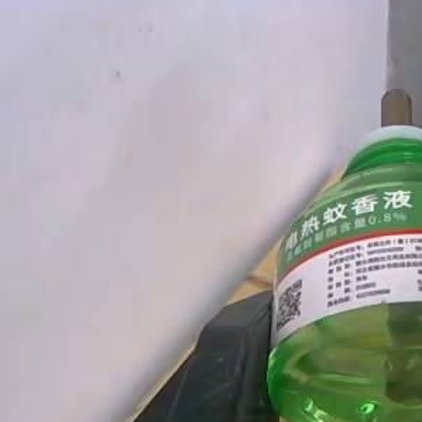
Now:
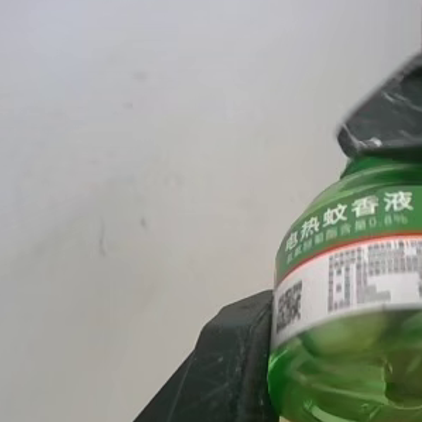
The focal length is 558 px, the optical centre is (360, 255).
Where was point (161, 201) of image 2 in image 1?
[125, 67]
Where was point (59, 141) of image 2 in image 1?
out of view
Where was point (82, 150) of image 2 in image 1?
[38, 0]
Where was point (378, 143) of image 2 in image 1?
moved
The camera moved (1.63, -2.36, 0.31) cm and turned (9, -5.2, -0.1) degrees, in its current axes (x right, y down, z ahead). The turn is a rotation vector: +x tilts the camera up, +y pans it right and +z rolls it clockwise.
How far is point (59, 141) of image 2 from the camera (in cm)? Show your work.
In image 1: out of view, so can't triangulate
Estimated depth ≈ 27.7 cm
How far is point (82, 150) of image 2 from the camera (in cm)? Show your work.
In image 1: (38, 0)
Lens distortion: too large to triangulate
Estimated depth ≈ 29.0 cm
